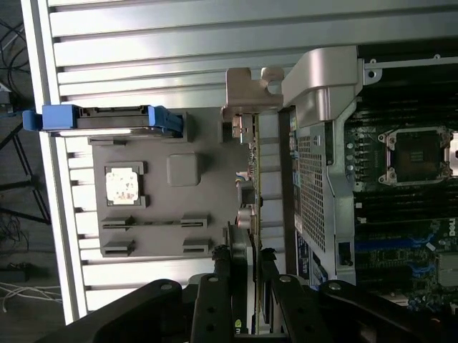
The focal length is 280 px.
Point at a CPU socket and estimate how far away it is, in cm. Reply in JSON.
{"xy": [417, 151], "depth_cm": 37.0}
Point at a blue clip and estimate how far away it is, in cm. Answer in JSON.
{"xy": [161, 118], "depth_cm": 23.9}
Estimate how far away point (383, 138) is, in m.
0.37
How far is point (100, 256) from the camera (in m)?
0.41
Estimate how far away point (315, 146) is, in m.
0.27
